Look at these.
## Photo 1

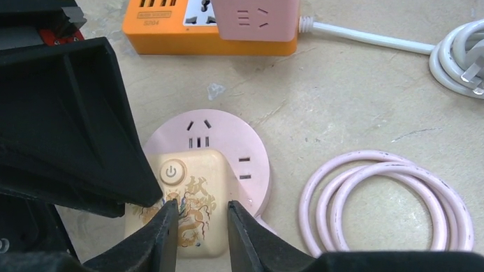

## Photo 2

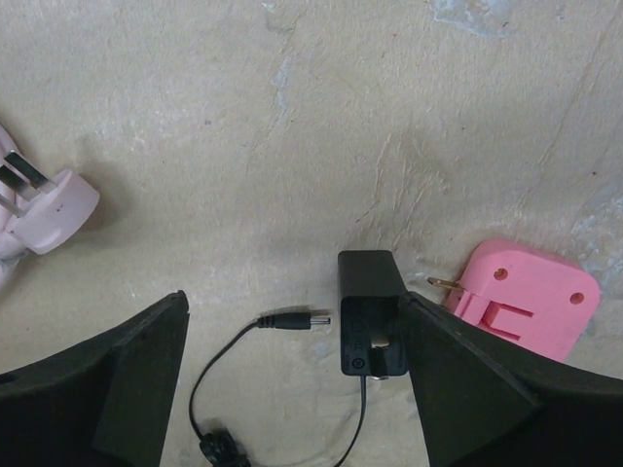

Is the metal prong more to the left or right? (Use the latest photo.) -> left
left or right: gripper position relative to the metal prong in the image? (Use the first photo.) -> left
